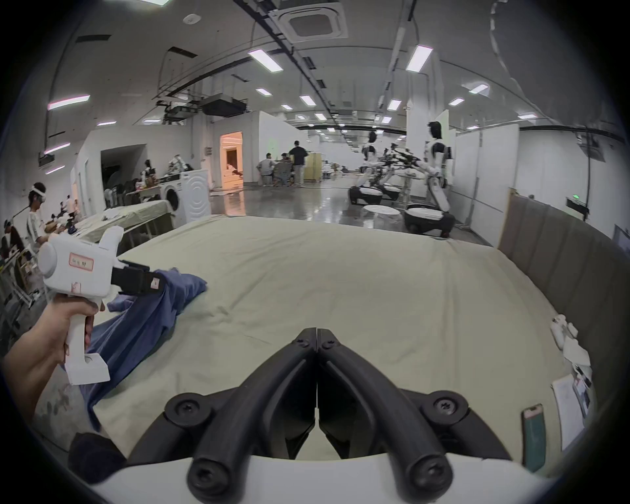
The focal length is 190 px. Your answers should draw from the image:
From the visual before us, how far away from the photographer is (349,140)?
6706 millimetres

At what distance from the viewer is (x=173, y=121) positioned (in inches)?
184.53

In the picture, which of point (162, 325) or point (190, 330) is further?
point (190, 330)

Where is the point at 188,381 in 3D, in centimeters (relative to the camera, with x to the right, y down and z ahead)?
(-21.6, 22.0, 21.9)

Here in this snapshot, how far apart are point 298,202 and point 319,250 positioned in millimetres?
3710

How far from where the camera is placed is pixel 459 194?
2.894 metres

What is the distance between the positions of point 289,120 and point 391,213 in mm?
7843

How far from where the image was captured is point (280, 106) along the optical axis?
251.80 inches

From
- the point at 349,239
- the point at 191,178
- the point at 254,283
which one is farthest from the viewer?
the point at 191,178

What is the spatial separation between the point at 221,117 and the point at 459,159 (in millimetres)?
8430

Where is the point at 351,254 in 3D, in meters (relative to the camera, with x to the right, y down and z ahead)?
(0.136, 0.008, 0.684)

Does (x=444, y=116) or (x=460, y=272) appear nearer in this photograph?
(x=460, y=272)

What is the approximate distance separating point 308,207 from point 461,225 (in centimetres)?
295.1

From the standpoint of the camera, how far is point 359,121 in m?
6.570

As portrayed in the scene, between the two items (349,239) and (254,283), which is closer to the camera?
(254,283)

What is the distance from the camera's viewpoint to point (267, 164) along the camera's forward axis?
6.071 m

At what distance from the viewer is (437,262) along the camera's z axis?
0.628m

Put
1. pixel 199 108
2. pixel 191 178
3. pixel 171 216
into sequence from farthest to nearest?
pixel 199 108 > pixel 191 178 > pixel 171 216

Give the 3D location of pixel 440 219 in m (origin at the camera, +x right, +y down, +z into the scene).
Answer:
(1.619, -0.425, 2.038)

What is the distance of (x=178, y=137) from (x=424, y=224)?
8410 mm

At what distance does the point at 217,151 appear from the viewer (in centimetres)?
649.5

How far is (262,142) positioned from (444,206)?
679.3 cm

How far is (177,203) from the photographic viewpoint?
2.188m
